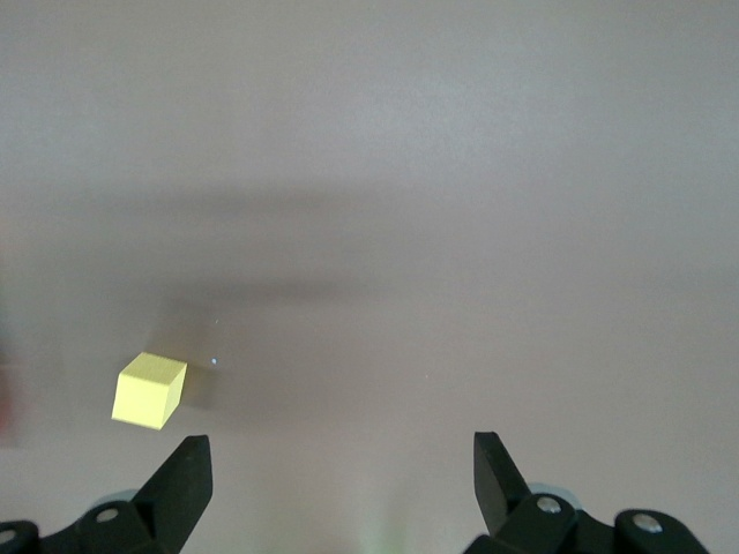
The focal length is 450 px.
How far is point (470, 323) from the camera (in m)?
0.58
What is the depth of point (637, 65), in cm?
49.5
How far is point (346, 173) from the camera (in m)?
0.52
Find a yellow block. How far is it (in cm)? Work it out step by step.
Pixel: (150, 383)
Opposite edges: (140, 425), (156, 355)
Apparent size = sqrt((156 - 140)**2 + (425 - 355)**2) = 72 px
Real size ~ 8.6 cm
Distance from the camera = focal length * real size / apparent size = 450 * 8.6 / 72 = 53.8 cm
